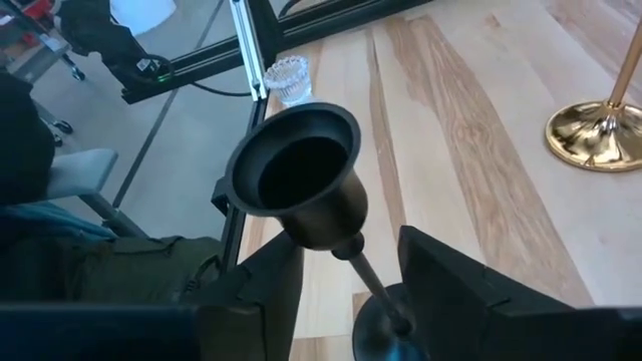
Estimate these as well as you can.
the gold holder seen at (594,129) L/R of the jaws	right
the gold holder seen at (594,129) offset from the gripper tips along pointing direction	4.9 in
